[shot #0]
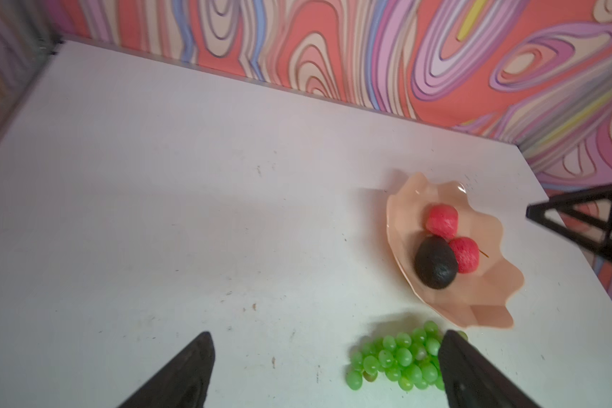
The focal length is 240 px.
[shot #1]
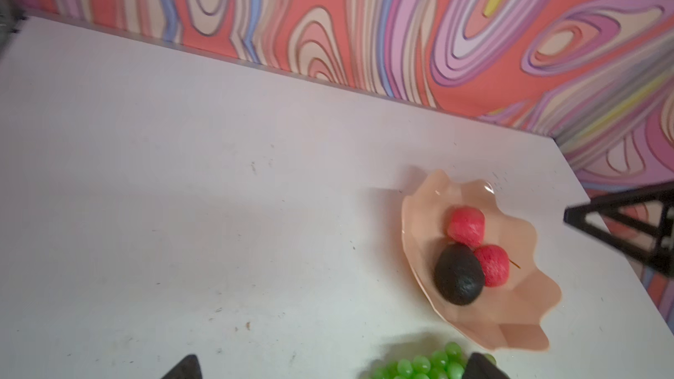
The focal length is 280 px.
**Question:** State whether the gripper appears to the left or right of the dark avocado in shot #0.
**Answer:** Left.

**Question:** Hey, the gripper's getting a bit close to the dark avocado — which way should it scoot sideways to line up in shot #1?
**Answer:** Right.

